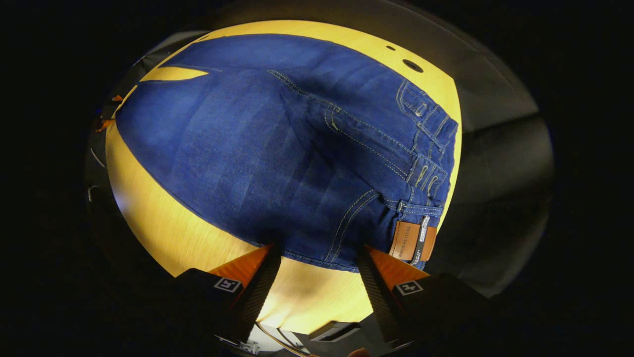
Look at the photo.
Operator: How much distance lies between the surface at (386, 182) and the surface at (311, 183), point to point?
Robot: 7.7 cm
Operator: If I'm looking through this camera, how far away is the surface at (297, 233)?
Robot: 14.5 cm
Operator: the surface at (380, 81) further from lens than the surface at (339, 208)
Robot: yes
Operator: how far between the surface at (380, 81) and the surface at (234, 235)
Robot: 29.2 cm
